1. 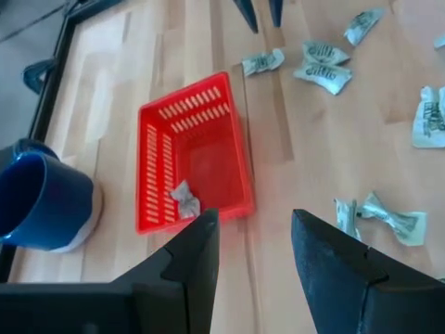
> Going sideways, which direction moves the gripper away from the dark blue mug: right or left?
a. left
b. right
b
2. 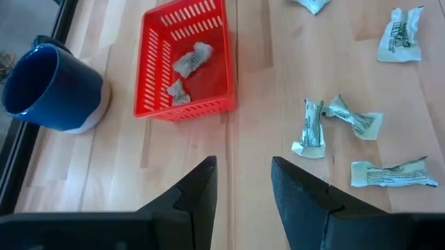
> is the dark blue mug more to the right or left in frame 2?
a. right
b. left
b
